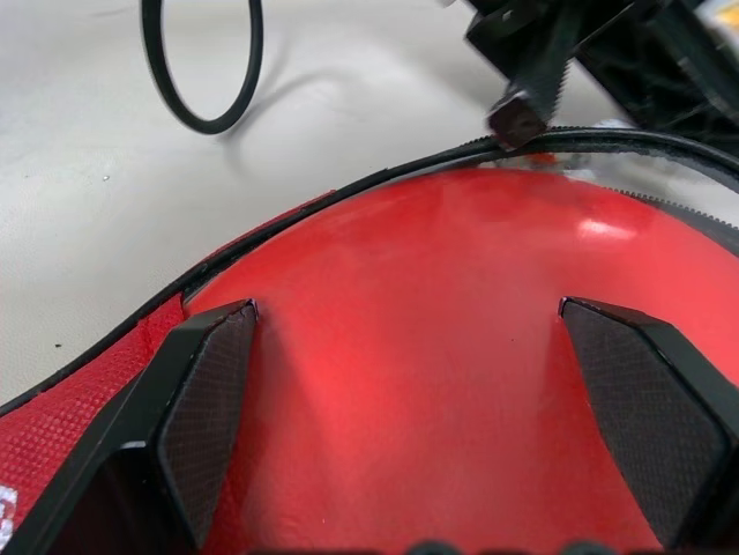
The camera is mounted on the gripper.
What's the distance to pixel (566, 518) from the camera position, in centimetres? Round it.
Around 8 cm

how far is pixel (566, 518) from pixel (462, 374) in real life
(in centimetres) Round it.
Around 3 cm

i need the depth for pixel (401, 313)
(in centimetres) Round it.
Around 10 cm

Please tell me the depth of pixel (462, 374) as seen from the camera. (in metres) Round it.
Around 0.10 m

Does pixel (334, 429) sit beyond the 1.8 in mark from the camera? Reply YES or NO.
YES

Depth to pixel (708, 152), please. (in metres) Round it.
Around 0.12 m

